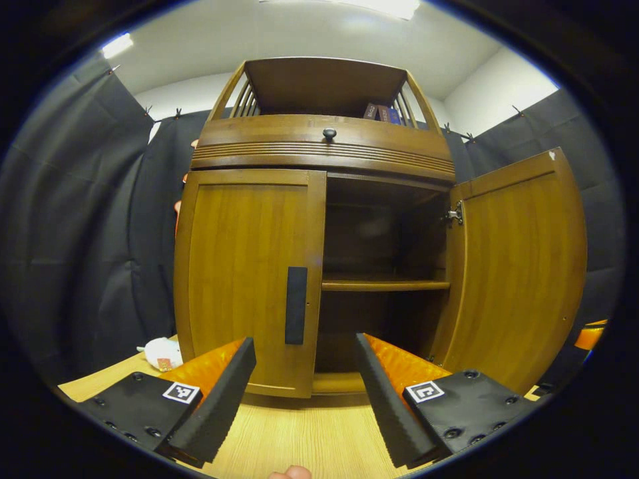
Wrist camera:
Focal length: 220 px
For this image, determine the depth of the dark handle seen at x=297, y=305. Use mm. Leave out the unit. 326
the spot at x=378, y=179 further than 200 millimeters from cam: yes
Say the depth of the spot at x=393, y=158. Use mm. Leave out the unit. 388
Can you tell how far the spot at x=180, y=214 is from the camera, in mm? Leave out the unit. 352
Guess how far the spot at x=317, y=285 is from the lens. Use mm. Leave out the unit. 366
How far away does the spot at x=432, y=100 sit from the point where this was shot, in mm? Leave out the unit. 1229
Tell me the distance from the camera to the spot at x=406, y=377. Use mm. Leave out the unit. 81
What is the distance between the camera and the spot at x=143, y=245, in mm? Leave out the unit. 813
